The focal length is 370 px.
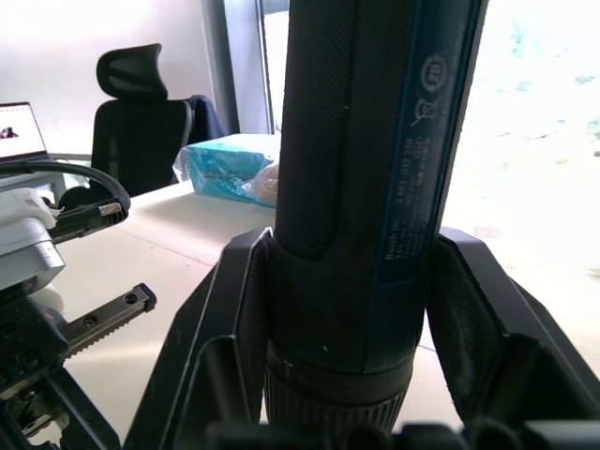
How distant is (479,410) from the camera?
6.3 cm

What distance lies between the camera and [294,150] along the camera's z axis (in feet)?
0.220

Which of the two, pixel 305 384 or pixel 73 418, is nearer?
pixel 305 384

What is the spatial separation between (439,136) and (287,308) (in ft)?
0.146

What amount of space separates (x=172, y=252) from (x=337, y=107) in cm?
45.1

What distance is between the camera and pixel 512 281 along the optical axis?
0.066m

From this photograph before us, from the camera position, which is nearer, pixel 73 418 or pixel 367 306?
pixel 367 306

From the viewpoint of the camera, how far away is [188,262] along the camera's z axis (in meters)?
0.444

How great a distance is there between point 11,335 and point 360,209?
151 millimetres

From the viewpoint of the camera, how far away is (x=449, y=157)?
0.065 m

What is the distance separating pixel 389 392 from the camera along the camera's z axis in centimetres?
8.3

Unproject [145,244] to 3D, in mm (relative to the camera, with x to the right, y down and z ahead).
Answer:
(-212, 30, 502)

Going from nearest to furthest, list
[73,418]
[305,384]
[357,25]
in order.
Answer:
[357,25] < [305,384] < [73,418]

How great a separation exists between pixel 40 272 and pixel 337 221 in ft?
0.363

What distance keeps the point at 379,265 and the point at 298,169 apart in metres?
0.023

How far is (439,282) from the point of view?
76mm

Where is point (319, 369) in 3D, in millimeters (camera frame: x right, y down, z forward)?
(4, 31, 78)

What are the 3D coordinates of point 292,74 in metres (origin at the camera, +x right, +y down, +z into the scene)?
(-0.001, -0.026, 0.065)

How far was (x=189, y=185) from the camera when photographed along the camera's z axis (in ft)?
2.511

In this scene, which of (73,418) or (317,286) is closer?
(317,286)

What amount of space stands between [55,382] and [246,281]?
0.411ft

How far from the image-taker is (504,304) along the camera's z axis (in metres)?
0.061

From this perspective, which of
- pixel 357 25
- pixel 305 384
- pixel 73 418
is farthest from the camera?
pixel 73 418
